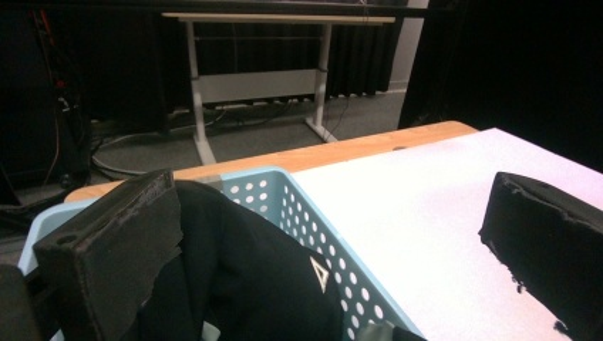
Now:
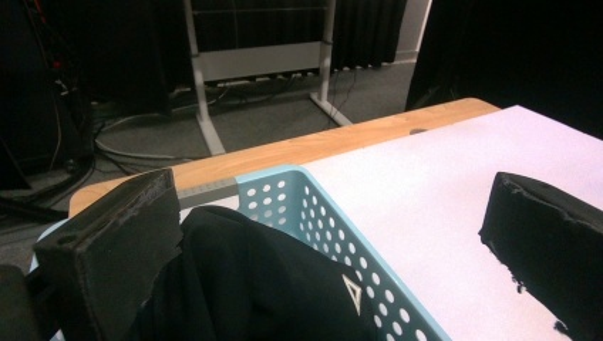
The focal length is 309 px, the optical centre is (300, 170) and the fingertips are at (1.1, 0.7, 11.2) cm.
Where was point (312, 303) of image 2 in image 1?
[276, 271]
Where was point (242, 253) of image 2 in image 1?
[215, 220]
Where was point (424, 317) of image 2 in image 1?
[383, 295]
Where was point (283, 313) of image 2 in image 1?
[248, 273]
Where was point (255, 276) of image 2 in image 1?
[225, 240]
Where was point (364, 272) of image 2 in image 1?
[333, 259]
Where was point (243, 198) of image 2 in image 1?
[227, 194]
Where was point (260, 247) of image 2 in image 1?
[233, 219]
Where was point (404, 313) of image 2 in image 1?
[365, 292]
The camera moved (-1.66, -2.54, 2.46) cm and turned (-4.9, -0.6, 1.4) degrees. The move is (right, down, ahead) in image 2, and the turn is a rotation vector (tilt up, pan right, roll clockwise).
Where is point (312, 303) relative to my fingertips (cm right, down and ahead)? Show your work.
Same point in image 1: (276, 271)
Lens distortion: small
Without the rotation = (276, 271) rotated by (4.9, 0.6, -1.4) degrees = (282, 243)
Shift in y = 243 - 303 = -60 px
Pixels from centre = 243 - 170 = 73 px
Depth = (focal length * move down - pixels from centre * move ahead) / shift = (309 * (-2.54) - 73 * 2.46) / (-60) = (-784.86 - 179.58) / (-60) = -964.44 / (-60) = 16.1 cm
Right of the camera = (x - centre x) * depth / focal length = (312 - 300) * 16.1 / 309 = 0.6 cm
Down from the camera = (y - centre y) * depth / focal length = (303 - 170) * 16.1 / 309 = 6.9 cm
Offset = (right, down, depth) - fingertips = (0.6, 6.9, 16.1) - (1.1, 0.7, 11.2) = (-0.5, 6.2, 4.9) cm
Would the fingertips close on that exact spot? no
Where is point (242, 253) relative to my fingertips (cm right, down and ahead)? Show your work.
Same point in image 1: (215, 220)
Lens distortion: small
Without the rotation = (215, 220) rotated by (4.9, 0.6, -1.4) degrees = (220, 195)
Shift in y = 195 - 253 = -58 px
Pixels from centre = 195 - 170 = 25 px
Depth = (focal length * move down - pixels from centre * move ahead) / shift = (309 * (-2.54) - 25 * 2.46) / (-58) = (-784.86 - 61.5) / (-58) = -846.36 / (-58) = 14.6 cm
Right of the camera = (x - centre x) * depth / focal length = (242 - 300) * 14.6 / 309 = -2.7 cm
Down from the camera = (y - centre y) * depth / focal length = (253 - 170) * 14.6 / 309 = 3.9 cm
Offset = (right, down, depth) - fingertips = (-2.7, 3.9, 14.6) - (1.1, 0.7, 11.2) = (-3.8, 3.2, 3.4) cm
Would the fingertips close on that exact spot? no
